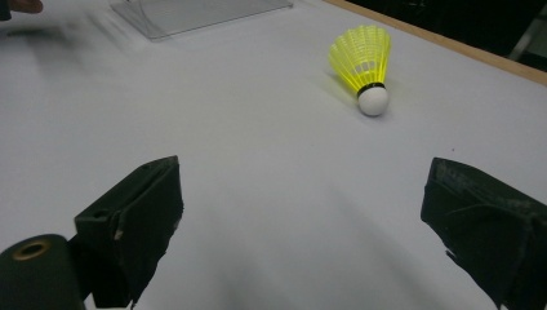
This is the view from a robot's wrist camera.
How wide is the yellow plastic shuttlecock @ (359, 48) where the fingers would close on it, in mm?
Roughly 51 millimeters.
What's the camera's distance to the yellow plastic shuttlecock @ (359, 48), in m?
Roughly 0.266 meters.
